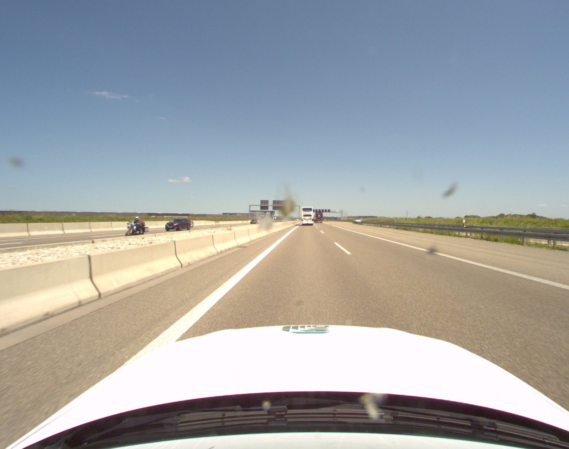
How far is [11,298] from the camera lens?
4.47 m

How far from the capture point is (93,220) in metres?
39.4

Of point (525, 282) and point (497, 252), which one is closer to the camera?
point (525, 282)

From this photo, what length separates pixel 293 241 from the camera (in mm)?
19315

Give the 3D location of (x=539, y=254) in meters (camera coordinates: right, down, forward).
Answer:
(9.96, 1.15, 10.74)

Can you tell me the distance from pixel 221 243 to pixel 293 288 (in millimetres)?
8226

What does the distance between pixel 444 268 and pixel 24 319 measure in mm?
9162

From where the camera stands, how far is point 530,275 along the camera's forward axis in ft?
23.0

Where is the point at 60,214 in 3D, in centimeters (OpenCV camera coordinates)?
(-2615, -119, 3569)

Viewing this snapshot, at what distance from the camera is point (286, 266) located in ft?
30.5

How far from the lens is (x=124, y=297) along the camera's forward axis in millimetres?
6007

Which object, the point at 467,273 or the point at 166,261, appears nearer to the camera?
the point at 467,273

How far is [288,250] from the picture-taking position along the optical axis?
13.8 m

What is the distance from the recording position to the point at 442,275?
7.26 m

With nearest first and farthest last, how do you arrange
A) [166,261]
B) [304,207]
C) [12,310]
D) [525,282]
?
1. [12,310]
2. [525,282]
3. [166,261]
4. [304,207]

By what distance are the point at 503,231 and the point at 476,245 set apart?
12.8 feet

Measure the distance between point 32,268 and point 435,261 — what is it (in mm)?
10309

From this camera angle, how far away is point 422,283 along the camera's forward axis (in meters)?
6.42

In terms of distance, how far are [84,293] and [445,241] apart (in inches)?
693

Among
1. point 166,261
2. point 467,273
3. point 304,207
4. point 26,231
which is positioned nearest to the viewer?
point 467,273

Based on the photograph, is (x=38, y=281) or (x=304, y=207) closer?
(x=38, y=281)

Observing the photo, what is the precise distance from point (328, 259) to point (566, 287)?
640 cm

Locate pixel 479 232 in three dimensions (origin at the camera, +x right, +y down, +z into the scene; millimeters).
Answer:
(13423, 514, 19135)
